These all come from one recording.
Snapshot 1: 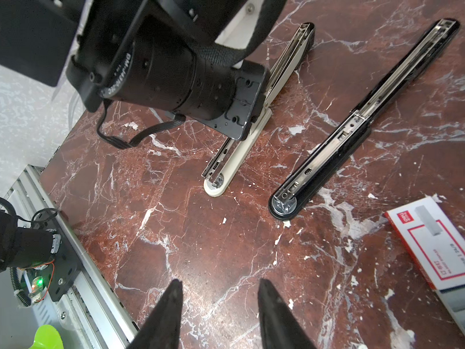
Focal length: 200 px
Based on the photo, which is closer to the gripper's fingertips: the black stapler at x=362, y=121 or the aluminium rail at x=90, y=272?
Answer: The black stapler
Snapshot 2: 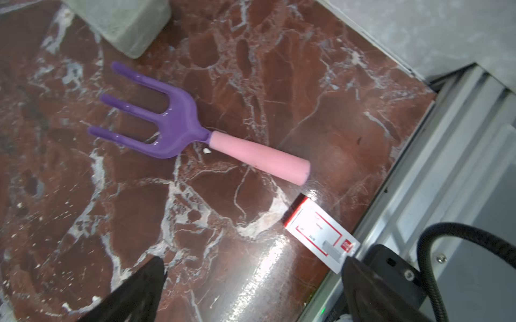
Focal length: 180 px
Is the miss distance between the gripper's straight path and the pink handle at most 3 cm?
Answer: Yes
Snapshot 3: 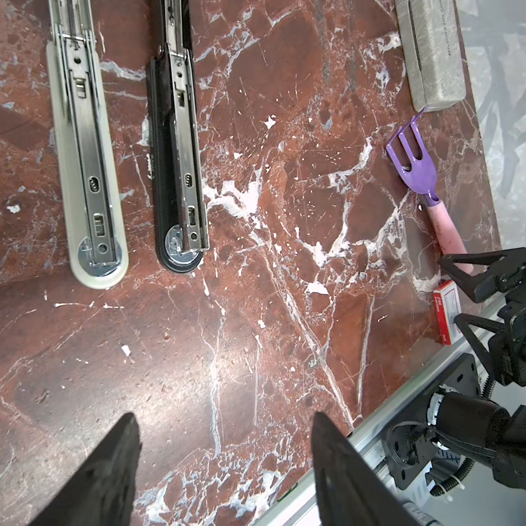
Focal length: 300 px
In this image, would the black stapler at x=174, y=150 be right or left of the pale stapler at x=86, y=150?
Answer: Right
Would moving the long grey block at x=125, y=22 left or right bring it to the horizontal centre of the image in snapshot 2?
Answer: Right
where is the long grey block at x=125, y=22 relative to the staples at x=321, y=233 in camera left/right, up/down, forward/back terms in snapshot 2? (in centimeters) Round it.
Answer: Left: 18 cm, up: 18 cm and back: 3 cm
